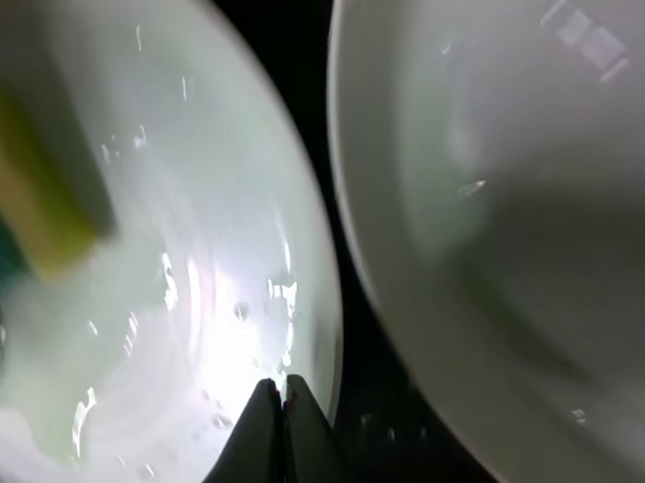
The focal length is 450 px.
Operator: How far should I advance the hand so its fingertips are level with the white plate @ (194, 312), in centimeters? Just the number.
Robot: 3.2
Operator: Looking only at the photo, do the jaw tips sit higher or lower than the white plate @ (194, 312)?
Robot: lower
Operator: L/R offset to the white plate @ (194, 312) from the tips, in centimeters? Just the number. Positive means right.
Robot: -2.0
